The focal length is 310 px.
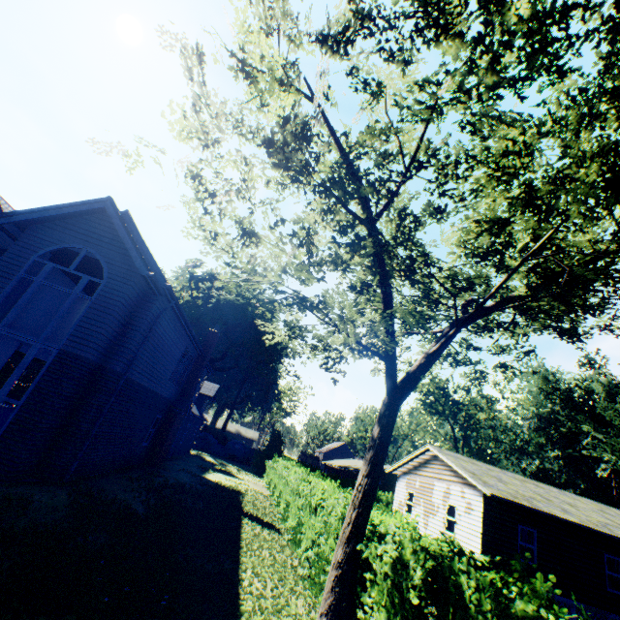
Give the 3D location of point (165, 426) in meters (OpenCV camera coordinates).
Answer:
(-8.53, 6.87, 18.25)

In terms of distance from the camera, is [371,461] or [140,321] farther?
[140,321]

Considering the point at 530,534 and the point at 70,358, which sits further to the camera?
the point at 530,534

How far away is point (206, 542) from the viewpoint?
9.45m

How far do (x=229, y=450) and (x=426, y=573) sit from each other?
44388mm

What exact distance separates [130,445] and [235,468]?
20.3 meters

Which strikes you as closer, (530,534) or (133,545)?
(133,545)

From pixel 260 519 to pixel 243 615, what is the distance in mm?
8126

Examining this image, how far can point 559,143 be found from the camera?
277 inches

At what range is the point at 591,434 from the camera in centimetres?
5669

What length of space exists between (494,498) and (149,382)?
727 inches

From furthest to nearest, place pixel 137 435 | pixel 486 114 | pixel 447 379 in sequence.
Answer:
pixel 447 379
pixel 137 435
pixel 486 114

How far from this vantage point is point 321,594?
25.9 feet

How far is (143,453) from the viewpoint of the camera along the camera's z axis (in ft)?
55.1

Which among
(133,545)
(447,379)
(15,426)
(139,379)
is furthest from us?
(447,379)

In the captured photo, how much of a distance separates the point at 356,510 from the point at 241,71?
799cm

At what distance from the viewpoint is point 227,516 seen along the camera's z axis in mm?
12672

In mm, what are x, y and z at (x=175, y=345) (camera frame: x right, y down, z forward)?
(-6756, 1780, 15609)

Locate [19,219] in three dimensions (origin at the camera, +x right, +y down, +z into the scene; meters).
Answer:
(-9.62, -3.00, 10.28)

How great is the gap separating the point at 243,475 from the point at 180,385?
48.9 feet

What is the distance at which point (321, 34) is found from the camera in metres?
7.39

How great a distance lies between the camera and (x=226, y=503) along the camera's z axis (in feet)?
48.9

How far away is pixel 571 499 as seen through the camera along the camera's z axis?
2042 cm
